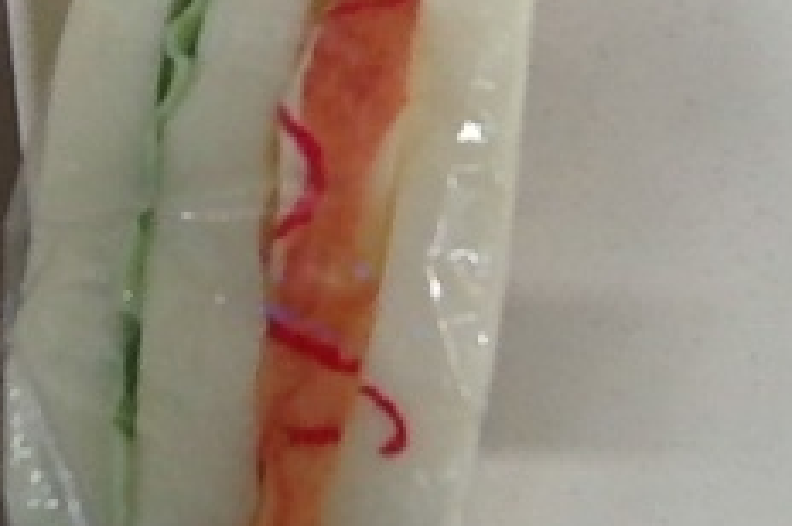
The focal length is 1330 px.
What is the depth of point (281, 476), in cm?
11.9
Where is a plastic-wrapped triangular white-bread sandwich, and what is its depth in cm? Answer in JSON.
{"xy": [285, 100], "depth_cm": 13.2}
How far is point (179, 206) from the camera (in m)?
0.128
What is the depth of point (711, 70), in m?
0.187
